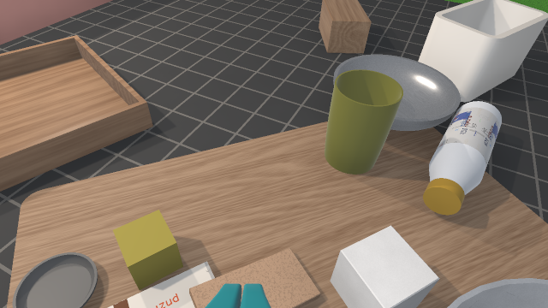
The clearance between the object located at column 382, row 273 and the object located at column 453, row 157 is 2.7 in.
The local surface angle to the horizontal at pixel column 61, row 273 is 0 deg.
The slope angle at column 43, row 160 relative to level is 90 deg.
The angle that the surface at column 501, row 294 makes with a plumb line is 17 deg.
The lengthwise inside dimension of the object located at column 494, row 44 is 5.3 in.
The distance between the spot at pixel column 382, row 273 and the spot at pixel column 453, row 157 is 5.7 in.
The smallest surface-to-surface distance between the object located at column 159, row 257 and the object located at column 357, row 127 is 6.6 in.
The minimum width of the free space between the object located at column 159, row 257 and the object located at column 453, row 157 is 8.2 in.
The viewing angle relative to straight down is 47 deg.
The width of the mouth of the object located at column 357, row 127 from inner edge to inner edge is 2.2 in.
